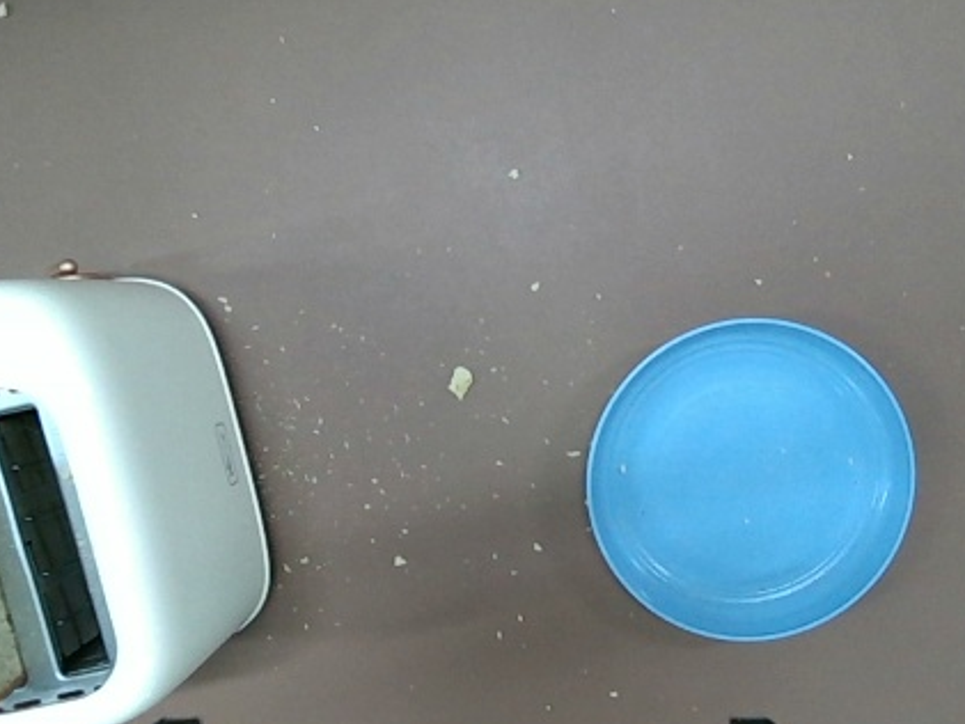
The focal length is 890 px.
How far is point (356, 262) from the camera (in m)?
0.551
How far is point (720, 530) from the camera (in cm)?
55.7
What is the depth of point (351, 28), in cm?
53.7
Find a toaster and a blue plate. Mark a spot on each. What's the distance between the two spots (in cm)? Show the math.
Toaster: at (76, 390), depth: about 40.4 cm
Blue plate: at (750, 454), depth: about 55.2 cm
Difference in the image plane: about 34.7 cm
Depth difference = 55.2 - 40.4 = 14.8 cm
Distance = sqrt(difference in the image plane^2 + depth difference^2) = sqrt(34.7^2 + 14.8^2) = 37.7 cm
